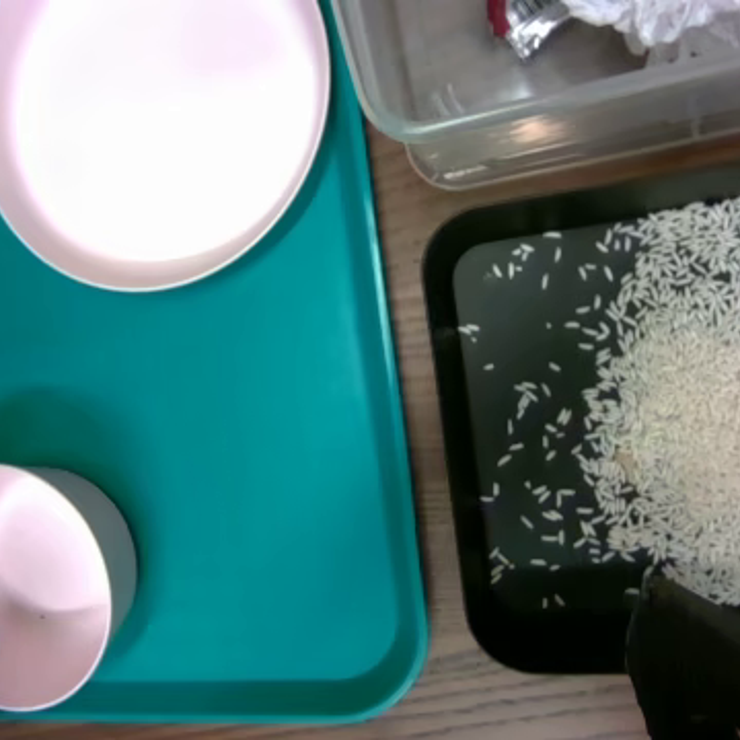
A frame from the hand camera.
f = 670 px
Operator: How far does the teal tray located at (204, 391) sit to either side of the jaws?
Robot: left: 5.3 centimetres
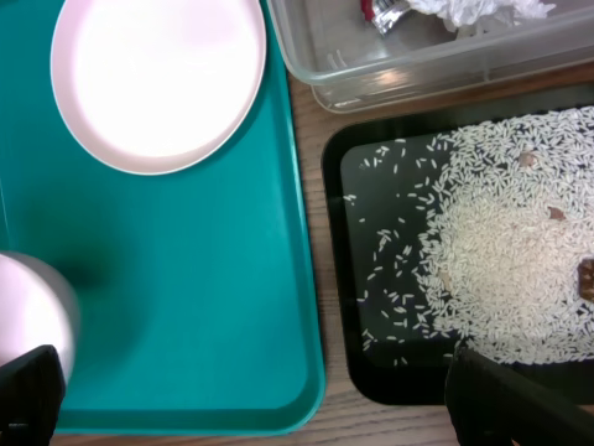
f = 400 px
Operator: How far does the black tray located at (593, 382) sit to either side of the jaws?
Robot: right: 22.5 centimetres
